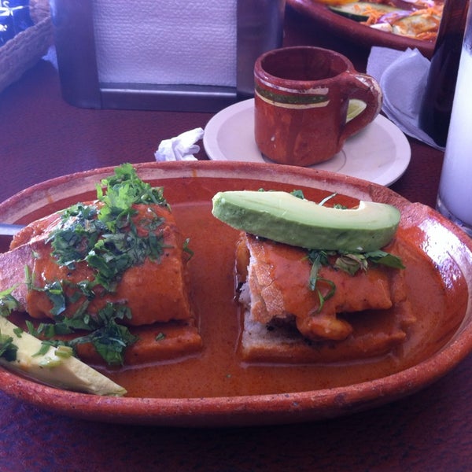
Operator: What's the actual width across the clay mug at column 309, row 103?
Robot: 8.8 centimetres
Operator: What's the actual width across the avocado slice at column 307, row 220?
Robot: 2.4 centimetres
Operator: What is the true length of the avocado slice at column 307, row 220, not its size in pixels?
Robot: 9.7 centimetres
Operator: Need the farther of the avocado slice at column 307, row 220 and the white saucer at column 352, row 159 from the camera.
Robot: the white saucer
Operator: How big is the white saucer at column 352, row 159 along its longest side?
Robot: 15.3 centimetres
